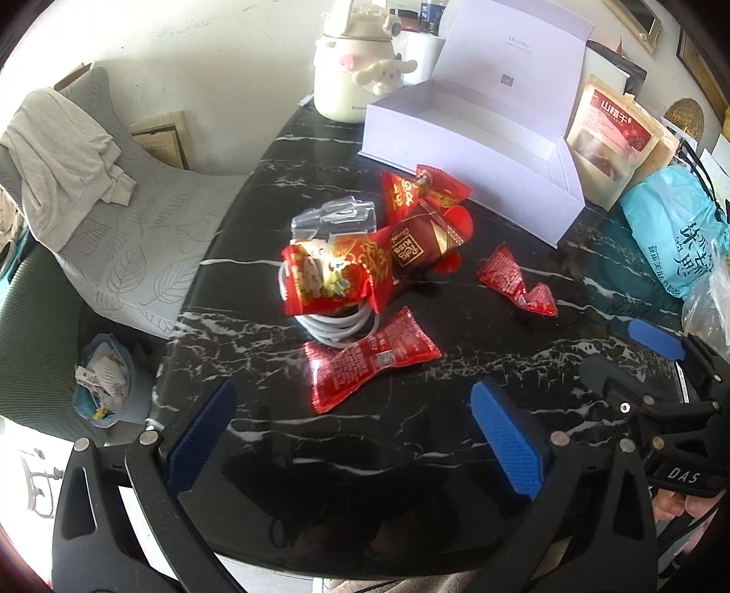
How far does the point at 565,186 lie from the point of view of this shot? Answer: 23.4 cm
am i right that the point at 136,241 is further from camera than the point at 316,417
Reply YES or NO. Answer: YES
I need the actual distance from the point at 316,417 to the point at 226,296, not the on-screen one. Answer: 9.7 cm
